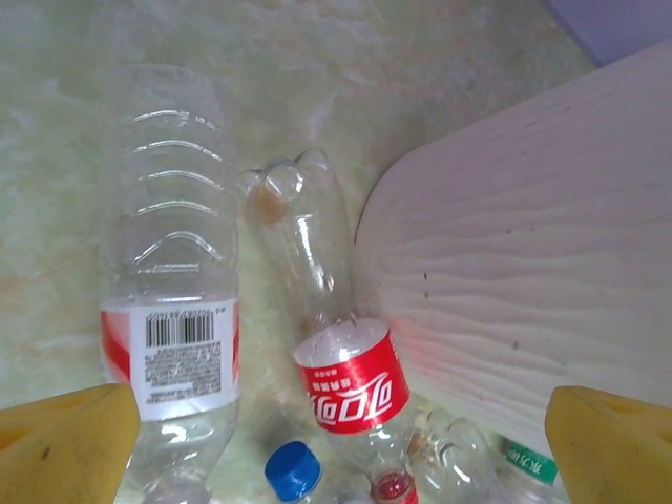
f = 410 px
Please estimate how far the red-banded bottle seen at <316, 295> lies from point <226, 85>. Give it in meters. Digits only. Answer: 0.146
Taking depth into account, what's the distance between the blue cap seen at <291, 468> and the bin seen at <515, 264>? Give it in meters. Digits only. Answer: 0.168
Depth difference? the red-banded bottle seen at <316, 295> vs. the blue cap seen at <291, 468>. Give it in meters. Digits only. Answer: 0.046
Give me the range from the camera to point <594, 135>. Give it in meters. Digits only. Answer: 0.164
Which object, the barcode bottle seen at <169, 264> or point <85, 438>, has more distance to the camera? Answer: barcode bottle seen at <169, 264>
